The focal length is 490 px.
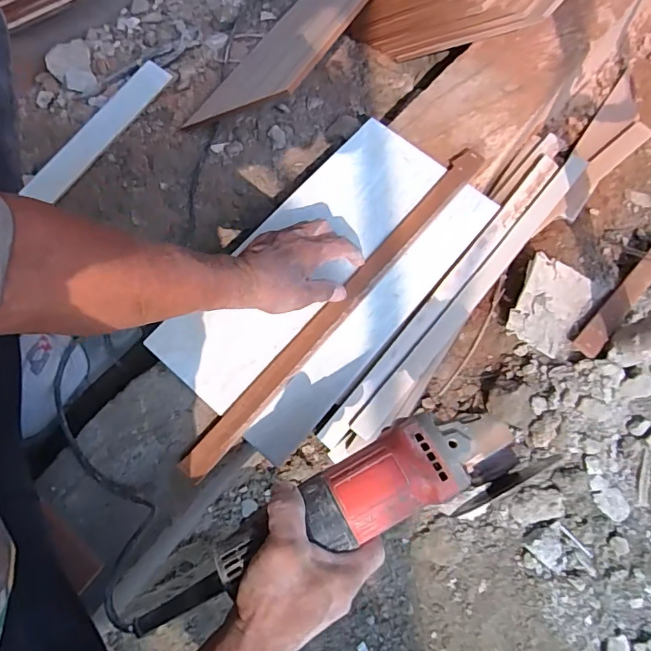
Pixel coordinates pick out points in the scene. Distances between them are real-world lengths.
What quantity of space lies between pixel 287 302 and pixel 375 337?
4.70 inches

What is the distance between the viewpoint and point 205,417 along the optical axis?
0.507 metres

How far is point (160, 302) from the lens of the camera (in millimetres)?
367

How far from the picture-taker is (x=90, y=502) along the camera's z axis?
0.473 m

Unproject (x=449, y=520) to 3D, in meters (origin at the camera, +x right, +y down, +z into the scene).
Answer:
(0.143, 0.225, 0.581)

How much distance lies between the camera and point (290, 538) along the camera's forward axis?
337mm

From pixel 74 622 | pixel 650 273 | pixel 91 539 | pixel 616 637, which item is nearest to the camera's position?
pixel 74 622

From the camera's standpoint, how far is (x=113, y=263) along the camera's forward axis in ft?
1.059

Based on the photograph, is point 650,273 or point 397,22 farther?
point 397,22

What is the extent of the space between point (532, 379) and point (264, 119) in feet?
1.744

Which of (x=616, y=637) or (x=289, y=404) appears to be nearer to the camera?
(x=289, y=404)

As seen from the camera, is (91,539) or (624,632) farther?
(624,632)

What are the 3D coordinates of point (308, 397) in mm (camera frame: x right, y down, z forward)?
(-18, 75, 511)

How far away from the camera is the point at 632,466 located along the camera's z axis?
621 mm

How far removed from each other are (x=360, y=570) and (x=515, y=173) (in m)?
0.573

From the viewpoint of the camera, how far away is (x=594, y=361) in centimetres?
60.3

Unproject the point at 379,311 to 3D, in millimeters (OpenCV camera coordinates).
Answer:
(59, -16, 541)

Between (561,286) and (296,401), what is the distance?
14.60 inches

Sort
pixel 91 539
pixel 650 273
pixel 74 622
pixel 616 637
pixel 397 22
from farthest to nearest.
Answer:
pixel 397 22 → pixel 650 273 → pixel 616 637 → pixel 91 539 → pixel 74 622

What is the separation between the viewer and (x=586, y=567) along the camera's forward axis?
577mm

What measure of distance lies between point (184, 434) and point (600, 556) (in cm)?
49.3

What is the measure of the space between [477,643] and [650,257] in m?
0.521

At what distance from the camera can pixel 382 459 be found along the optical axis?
37.9 centimetres
